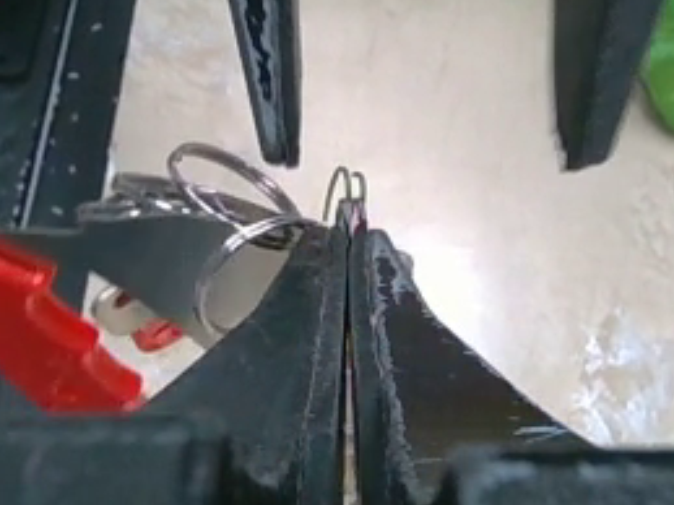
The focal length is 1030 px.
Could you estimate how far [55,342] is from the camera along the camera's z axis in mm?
195

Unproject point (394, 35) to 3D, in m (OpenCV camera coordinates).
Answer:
(0.035, -0.132, 0.611)

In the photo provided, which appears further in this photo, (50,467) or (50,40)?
(50,40)

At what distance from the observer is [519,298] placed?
52.8 cm

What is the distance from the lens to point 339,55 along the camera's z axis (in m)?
0.60

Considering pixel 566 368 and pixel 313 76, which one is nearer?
pixel 566 368

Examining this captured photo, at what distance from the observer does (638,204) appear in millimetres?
560

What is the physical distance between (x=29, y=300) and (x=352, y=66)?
432 millimetres

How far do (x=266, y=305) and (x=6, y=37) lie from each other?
0.52 m

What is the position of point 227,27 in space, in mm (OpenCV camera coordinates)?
(-66, -136, 608)

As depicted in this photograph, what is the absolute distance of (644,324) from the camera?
525mm

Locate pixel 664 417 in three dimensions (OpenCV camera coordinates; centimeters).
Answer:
(15.8, 7.8, 50.1)

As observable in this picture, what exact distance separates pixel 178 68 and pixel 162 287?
1.447ft

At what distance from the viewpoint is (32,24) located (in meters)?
0.59

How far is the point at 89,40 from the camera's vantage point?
597 mm

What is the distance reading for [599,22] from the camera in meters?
0.13

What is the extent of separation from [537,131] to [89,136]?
251mm

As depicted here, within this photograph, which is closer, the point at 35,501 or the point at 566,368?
the point at 35,501

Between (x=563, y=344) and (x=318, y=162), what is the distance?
0.16 metres

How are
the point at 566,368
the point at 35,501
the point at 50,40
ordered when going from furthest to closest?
1. the point at 50,40
2. the point at 566,368
3. the point at 35,501

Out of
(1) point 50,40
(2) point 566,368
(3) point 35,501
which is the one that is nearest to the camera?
(3) point 35,501

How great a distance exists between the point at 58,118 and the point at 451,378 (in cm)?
51.4

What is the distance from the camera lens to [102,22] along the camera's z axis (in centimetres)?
60.5
